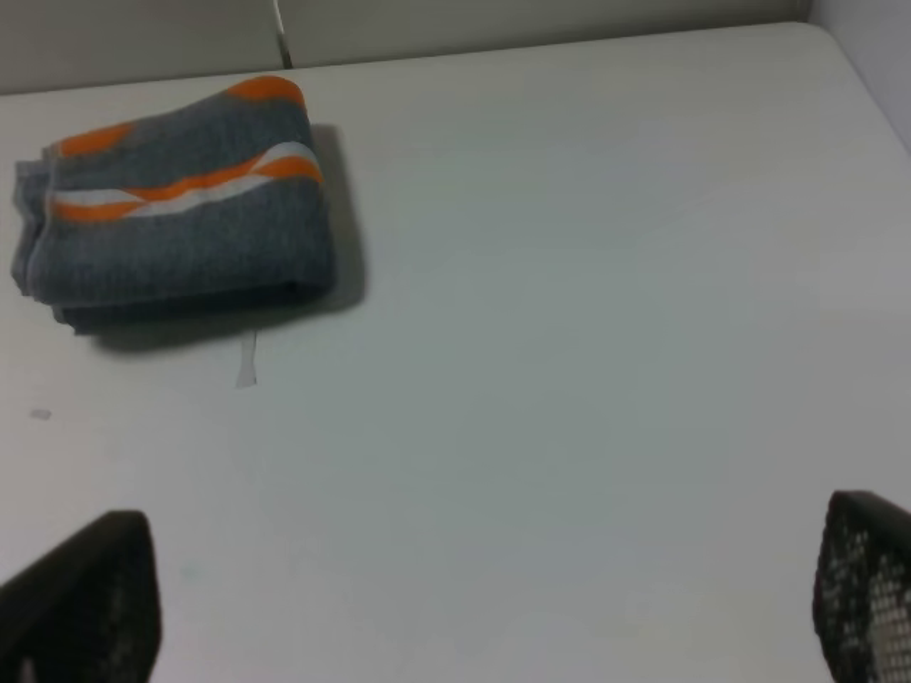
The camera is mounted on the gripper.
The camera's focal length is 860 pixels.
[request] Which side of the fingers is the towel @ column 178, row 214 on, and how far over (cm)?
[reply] 16.2 centimeters left
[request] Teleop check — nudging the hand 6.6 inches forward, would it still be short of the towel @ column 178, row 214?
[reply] yes
